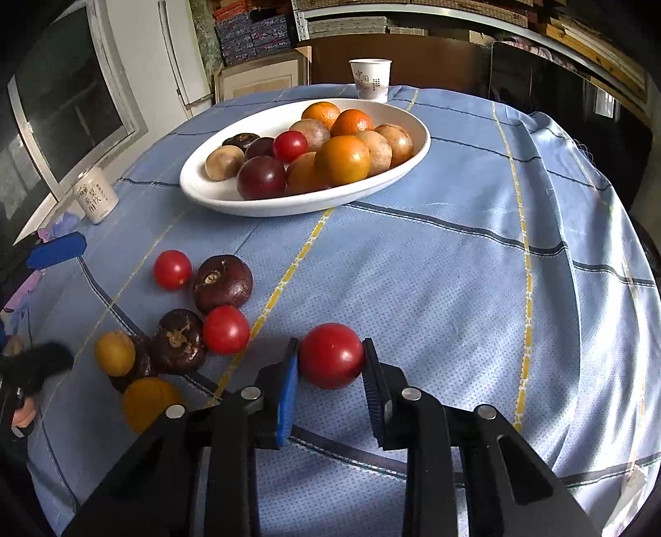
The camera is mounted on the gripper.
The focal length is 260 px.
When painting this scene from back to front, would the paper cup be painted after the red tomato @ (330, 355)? no
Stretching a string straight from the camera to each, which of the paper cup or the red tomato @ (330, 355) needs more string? the paper cup
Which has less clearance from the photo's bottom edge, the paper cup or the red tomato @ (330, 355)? the red tomato
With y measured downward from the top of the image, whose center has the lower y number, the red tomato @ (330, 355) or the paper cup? the paper cup
